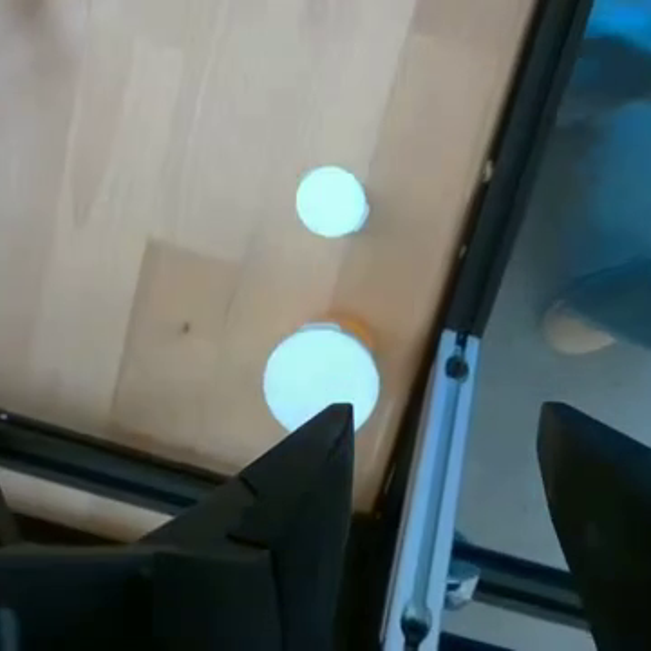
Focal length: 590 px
How wide is the small bottle at [331, 201] where the fingers would close on it in centimeters? Format: JSON
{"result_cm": 2.7}
What's the depth of the small bottle at [331, 201] in this frame in centimeters? Format: JSON
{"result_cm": 22.1}
what is distance of the orange bottle at [324, 377] to the camera
In centimeters, please. Format: JSON
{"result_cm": 22.8}
